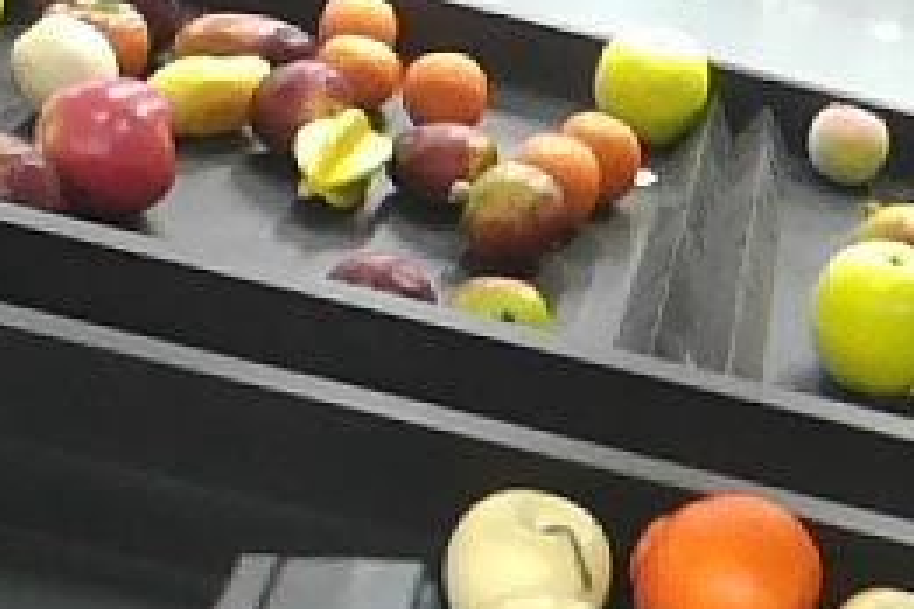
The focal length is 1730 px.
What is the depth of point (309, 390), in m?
0.923
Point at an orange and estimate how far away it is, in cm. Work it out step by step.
Position in the image: (726, 572)
Endpoints: (635, 591), (821, 591)
Size in pixels = 821 - 635 = 186 px
Actual size ≈ 9.0 cm
Depth = focal length × actual size / size in pixels = 1730 × 9.0 / 186 = 83.7 cm
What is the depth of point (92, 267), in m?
1.017
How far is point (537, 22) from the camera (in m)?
1.670
